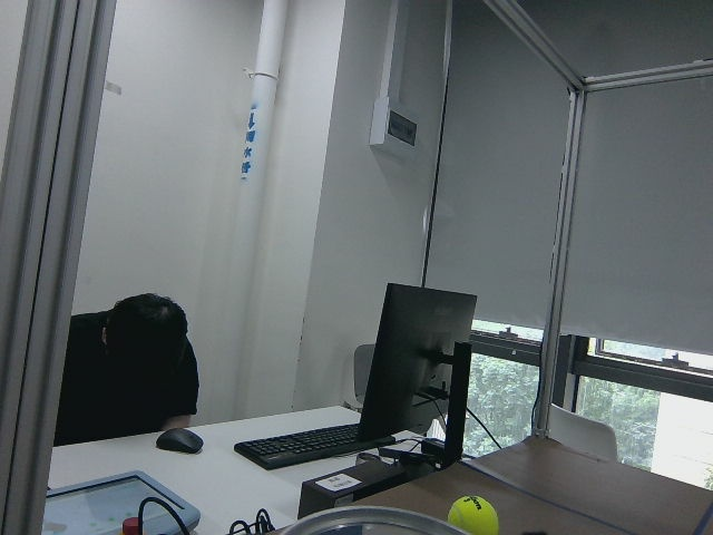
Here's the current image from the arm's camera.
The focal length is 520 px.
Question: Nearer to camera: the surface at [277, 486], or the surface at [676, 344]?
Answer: The surface at [277, 486].

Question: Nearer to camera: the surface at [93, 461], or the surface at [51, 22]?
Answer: The surface at [51, 22].

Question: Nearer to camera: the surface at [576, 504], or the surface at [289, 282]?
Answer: The surface at [576, 504].

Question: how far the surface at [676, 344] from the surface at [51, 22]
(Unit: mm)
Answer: 2616 millimeters.

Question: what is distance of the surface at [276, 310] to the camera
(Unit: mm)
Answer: 2517 millimeters.

